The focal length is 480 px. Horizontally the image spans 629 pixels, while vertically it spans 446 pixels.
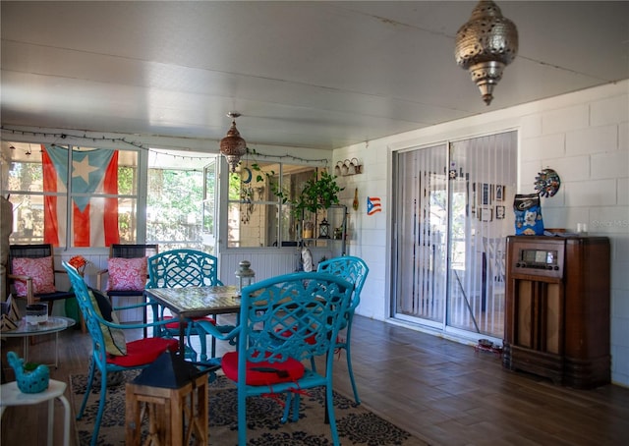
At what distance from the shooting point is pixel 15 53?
3.24m

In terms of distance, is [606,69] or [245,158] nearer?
[606,69]

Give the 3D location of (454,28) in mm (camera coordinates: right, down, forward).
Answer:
(803, -1113, 2775)

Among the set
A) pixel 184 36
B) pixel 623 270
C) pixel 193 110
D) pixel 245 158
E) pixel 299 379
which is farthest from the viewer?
pixel 245 158

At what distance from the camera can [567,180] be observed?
157 inches

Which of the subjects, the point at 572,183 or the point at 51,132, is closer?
the point at 572,183

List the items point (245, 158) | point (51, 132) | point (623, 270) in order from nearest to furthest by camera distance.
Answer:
point (623, 270)
point (51, 132)
point (245, 158)

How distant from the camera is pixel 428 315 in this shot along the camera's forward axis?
546 cm

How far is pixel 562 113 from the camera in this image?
4.05 metres

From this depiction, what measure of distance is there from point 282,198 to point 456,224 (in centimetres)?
261

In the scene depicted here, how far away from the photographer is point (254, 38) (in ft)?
9.65

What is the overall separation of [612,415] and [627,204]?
1521mm

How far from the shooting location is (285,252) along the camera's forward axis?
676cm

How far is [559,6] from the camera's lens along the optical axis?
2455 millimetres

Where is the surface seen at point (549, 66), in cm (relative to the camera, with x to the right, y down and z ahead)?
(164, -109, 336)

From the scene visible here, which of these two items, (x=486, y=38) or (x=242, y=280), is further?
(x=242, y=280)

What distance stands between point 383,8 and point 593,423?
268 cm

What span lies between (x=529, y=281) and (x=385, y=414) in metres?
1.69

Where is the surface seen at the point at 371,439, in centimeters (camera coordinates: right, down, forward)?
(31, 117, 262)

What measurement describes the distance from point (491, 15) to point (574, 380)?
288 cm

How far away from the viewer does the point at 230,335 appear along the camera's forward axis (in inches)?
92.0

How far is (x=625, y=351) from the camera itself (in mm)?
3611

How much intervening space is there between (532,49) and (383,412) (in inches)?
96.8
